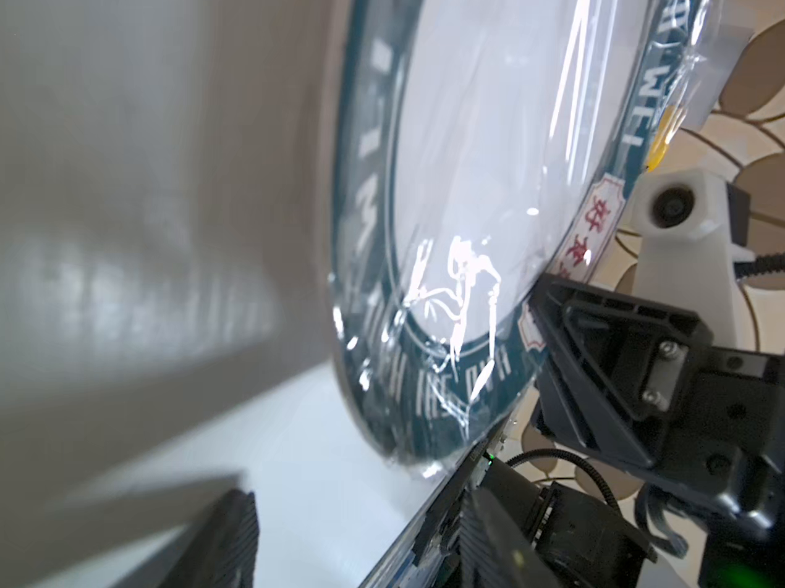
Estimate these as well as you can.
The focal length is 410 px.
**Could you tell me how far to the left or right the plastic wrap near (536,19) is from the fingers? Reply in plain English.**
The side-to-side move that centers the gripper on the plastic wrap is 1.5 inches right.

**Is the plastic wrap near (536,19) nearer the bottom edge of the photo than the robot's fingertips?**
No.

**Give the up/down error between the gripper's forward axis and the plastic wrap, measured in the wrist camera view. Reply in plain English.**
Relative to where the jaws point in the wrist view, the plastic wrap is 3.7 inches up.

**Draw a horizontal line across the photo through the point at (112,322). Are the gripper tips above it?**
No.

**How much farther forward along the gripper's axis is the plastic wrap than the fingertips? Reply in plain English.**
Moving straight along its axis, the tool tip reaches the level of the plastic wrap after 1.8 inches.

